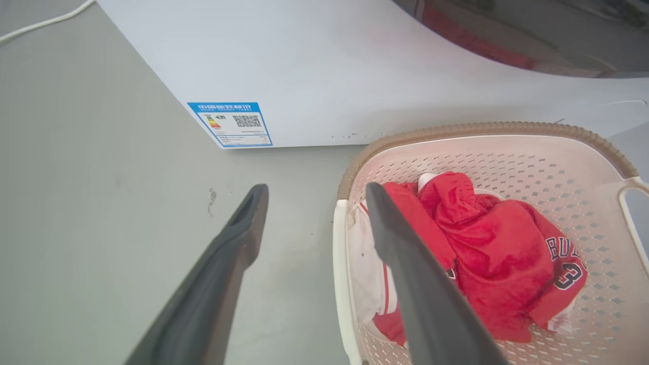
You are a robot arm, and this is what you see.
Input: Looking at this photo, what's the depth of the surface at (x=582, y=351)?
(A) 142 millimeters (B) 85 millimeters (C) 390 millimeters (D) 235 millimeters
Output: D
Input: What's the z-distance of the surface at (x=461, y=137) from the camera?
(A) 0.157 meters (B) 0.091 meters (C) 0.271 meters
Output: C
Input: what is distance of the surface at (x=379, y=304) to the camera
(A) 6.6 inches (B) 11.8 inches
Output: B
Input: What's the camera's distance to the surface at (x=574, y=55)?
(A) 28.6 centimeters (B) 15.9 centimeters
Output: B
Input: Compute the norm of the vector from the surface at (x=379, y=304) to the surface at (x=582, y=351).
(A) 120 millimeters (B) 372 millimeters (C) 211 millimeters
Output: C
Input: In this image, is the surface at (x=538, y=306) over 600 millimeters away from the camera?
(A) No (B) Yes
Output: A
